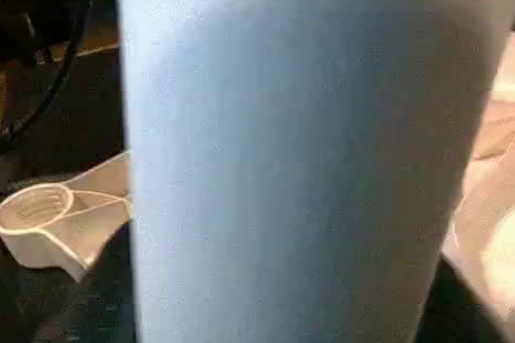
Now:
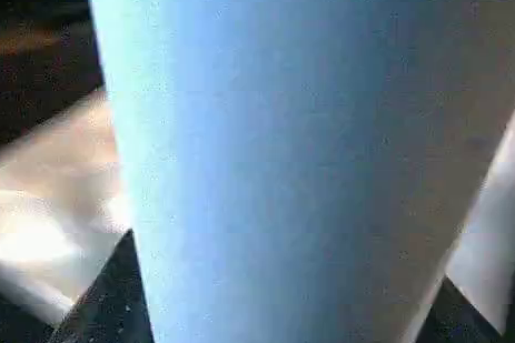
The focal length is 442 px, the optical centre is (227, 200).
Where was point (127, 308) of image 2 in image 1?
on the gripper
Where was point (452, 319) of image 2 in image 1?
on the gripper
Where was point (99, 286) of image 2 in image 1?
on the gripper
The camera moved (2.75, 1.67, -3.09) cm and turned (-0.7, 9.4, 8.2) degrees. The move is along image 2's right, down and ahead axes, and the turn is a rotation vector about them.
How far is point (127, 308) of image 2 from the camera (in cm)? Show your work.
In image 1: it moves with the camera, so can't triangulate
Depth by eye ≈ 7.0 cm
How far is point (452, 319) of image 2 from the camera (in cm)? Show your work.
In image 1: it moves with the camera, so can't triangulate
Depth by eye ≈ 6.9 cm
